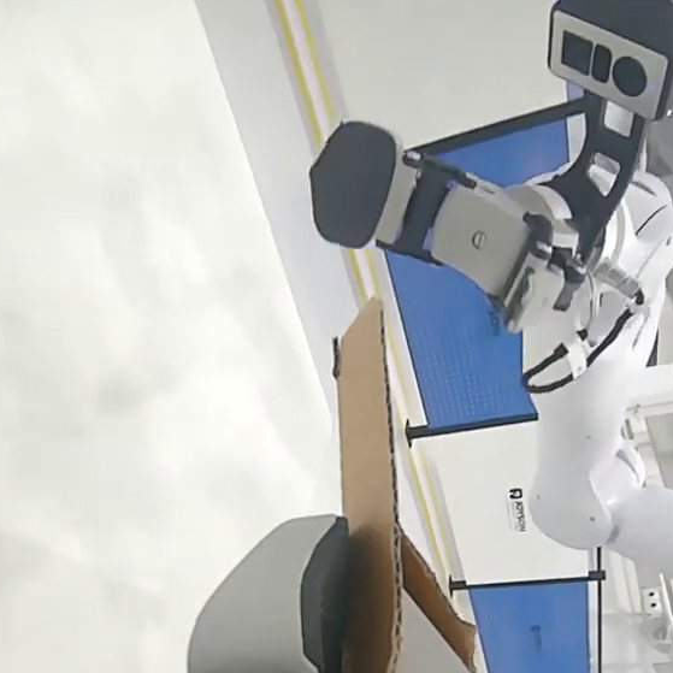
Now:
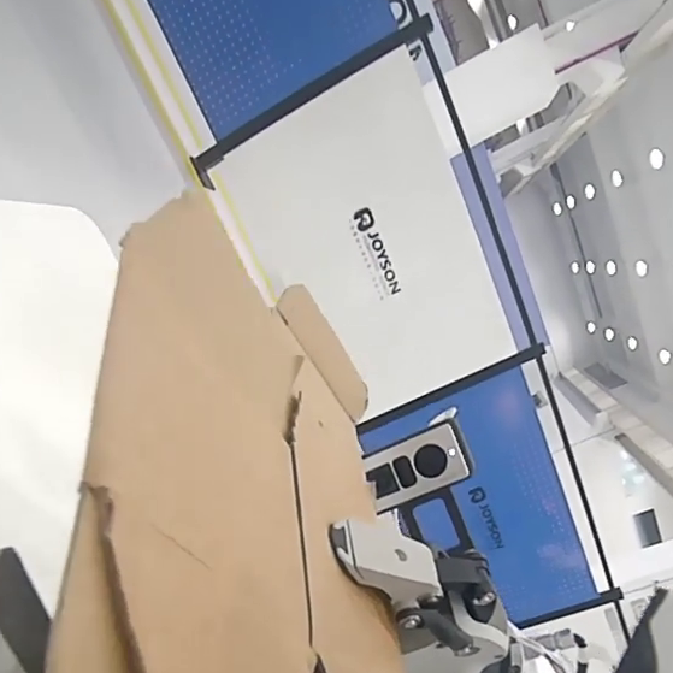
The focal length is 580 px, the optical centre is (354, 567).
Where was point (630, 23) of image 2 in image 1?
out of view
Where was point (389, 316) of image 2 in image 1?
[427, 25]
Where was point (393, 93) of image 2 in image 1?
out of view
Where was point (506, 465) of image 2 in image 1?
hidden
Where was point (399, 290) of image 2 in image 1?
out of view
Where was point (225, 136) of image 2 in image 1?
out of view
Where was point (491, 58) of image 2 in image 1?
out of view
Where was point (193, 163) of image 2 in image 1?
out of view
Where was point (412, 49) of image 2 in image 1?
out of view
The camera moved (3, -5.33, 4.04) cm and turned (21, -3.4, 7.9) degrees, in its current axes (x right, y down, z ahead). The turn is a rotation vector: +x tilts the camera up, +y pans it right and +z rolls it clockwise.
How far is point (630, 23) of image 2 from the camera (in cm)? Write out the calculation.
In image 1: out of view, so can't triangulate
Depth: about 382.1 cm
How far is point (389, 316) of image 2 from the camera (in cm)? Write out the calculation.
In image 1: (427, 25)
Lens distortion: too large to triangulate
Depth: about 286.7 cm
